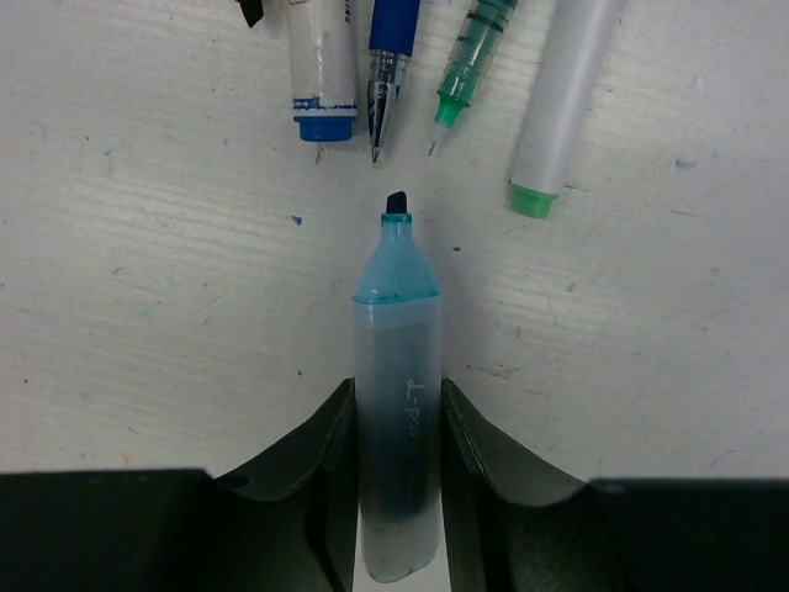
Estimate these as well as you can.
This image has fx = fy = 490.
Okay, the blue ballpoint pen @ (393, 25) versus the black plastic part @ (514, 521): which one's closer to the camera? black plastic part
